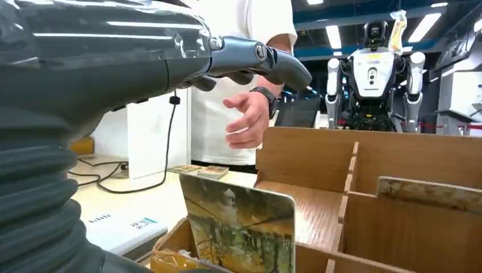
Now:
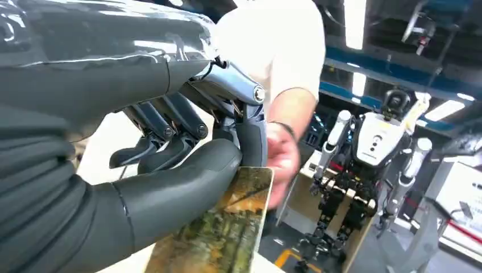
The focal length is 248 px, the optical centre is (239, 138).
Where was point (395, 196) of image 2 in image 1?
[410, 117]
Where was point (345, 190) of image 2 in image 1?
[362, 130]
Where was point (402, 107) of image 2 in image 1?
[383, 34]
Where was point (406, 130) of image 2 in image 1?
[395, 52]
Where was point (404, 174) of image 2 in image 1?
[411, 93]
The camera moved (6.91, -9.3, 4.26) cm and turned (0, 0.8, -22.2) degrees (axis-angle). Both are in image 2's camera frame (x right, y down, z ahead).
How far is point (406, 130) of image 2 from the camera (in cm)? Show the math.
Same point in image 1: (395, 52)
Lens distortion: small
Without the rotation = (395, 52) rotated by (0, -0.8, 22.2) degrees = (411, 117)
Shift in y = 117 - 130 = -13 px
Pixels from centre = 117 - 138 = -21 px
Depth = (focal length · move down - pixels from centre · move ahead) / shift = (248 · (-9.3) - (-21) · 4.26) / (-13) = (-2306.4 - (-89.46)) / (-13) = -2216.94 / (-13) = 170.5 cm
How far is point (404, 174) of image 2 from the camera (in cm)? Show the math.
Same point in image 1: (411, 93)
Lens distortion: small
Without the rotation = (411, 93) rotated by (0, -0.8, 22.2) degrees = (410, 160)
Shift in y = 160 - 174 = -14 px
Pixels from centre = 160 - 138 = 22 px
Depth = (focal length · move down - pixels from centre · move ahead) / shift = (248 · (-9.3) - 22 · 4.26) / (-14) = (-2306.4 - 93.72) / (-14) = -2400.12 / (-14) = 171.4 cm
